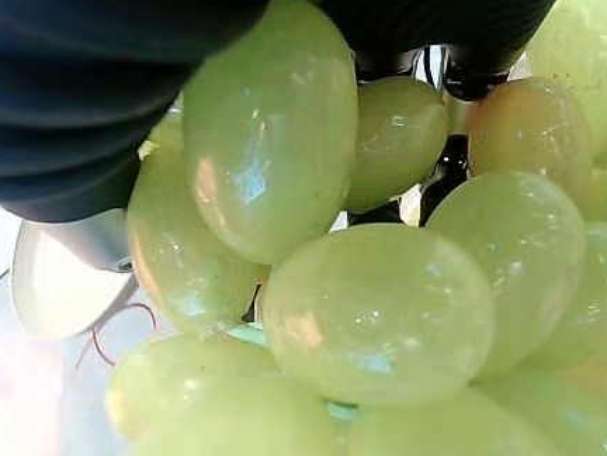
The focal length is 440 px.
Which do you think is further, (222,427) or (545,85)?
(545,85)

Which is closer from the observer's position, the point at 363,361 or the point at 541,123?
the point at 363,361

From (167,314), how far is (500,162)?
0.224 ft

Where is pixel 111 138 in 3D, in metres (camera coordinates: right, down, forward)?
(-0.024, -0.011, 0.060)

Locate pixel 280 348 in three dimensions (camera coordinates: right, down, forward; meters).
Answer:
(-0.004, 0.018, 0.065)

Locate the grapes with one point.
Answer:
[381, 314]

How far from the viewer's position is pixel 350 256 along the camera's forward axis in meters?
0.062

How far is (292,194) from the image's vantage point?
0.065 meters

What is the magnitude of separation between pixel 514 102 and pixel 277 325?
0.063 meters

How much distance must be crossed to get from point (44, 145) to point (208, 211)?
0.073 ft

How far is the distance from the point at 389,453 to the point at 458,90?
0.238ft

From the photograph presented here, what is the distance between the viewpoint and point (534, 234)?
2.63 inches

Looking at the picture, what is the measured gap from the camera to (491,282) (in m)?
0.067

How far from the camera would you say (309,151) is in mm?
64

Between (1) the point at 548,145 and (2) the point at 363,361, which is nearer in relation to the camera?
(2) the point at 363,361

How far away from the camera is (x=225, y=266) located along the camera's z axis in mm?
76

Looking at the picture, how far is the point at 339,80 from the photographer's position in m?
0.066

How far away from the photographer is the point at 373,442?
0.064m
